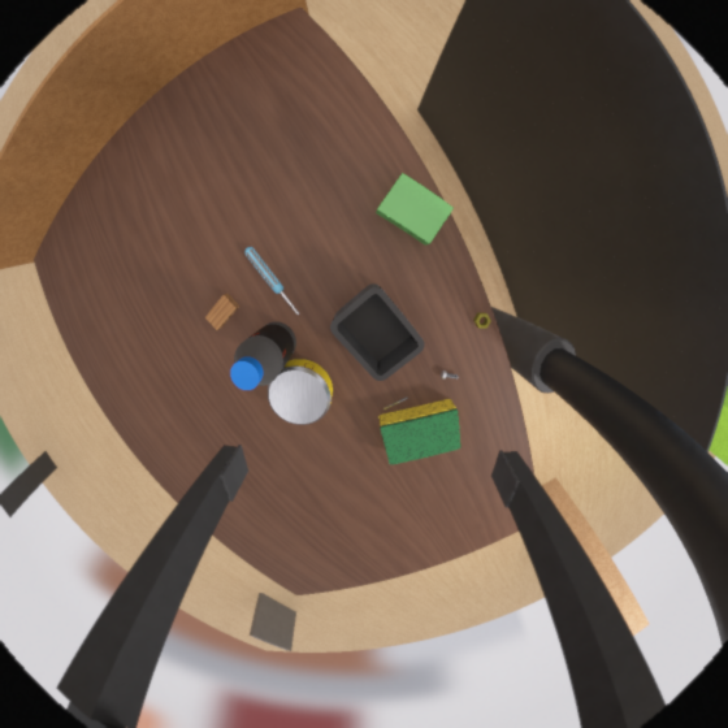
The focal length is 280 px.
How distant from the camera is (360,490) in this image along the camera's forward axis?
458 millimetres

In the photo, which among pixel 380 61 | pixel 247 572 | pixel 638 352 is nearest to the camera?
pixel 638 352

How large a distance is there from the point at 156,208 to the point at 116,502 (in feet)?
8.557

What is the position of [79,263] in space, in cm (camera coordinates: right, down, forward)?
(-50.7, -18.0, 30.0)

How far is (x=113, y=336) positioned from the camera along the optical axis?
0.351 meters

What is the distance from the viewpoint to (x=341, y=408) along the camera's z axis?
1.308 feet

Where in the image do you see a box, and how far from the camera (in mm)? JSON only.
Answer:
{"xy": [415, 209], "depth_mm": 283}

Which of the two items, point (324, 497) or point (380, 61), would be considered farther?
point (380, 61)

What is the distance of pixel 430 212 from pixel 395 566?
0.713m

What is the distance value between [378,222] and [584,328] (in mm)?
674

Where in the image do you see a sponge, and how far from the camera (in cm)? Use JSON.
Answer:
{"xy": [420, 432], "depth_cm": 37.4}

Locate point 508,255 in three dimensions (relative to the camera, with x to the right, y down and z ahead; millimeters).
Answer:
(514, -385, 865)

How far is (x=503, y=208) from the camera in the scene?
722 millimetres

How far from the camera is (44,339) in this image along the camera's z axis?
103.9 cm

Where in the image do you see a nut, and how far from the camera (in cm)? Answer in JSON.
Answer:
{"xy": [485, 323], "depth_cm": 35.0}

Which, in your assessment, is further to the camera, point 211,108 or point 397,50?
point 397,50

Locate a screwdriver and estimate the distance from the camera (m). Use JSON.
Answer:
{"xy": [267, 273], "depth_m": 0.319}

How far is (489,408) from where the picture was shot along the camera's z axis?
1.324ft

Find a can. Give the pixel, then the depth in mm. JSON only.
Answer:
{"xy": [300, 391], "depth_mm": 350}

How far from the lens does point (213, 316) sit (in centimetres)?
33.4

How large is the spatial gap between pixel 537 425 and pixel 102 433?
266.2 cm

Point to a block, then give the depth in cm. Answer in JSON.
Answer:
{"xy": [222, 311], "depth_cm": 33.2}

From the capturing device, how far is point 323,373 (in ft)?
1.179
